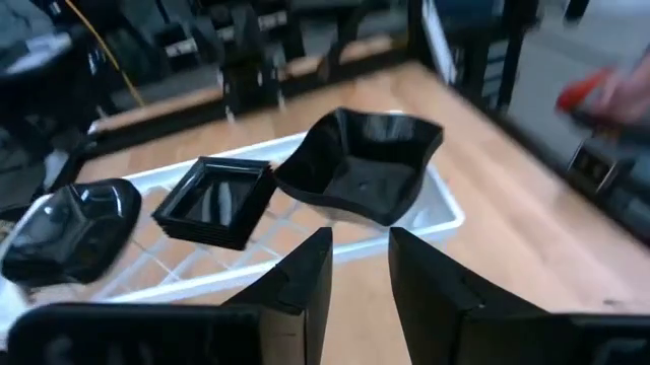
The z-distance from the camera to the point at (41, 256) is 218 mm.
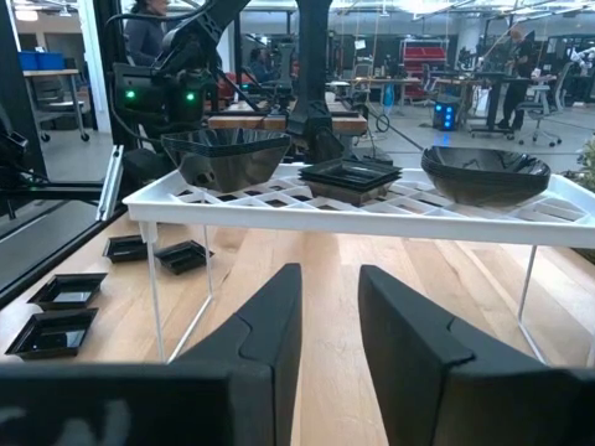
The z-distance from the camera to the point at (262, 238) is 607 mm.
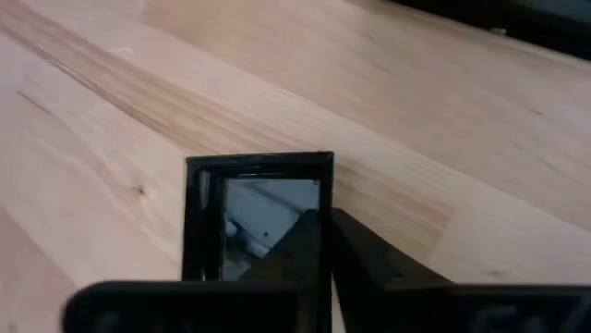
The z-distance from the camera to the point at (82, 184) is 168 mm.
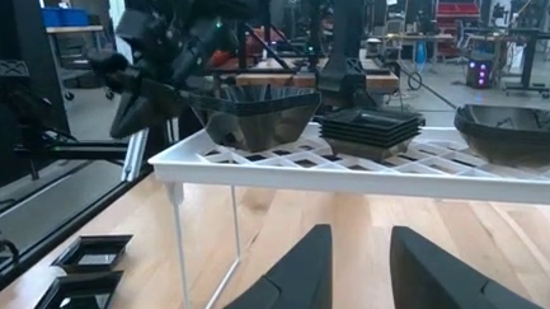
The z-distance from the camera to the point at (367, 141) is 314 mm.
